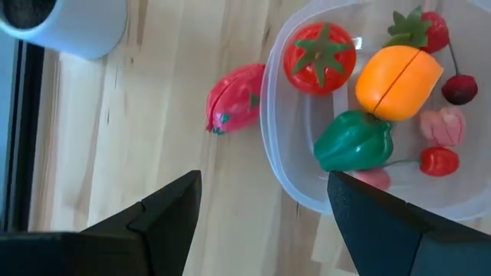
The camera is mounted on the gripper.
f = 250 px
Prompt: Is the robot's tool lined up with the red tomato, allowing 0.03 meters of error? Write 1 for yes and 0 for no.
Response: 0

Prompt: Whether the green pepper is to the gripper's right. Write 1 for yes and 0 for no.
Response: 1

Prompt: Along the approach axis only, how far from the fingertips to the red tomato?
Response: 0.093 meters.

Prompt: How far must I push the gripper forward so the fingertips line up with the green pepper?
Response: 0.074 meters.

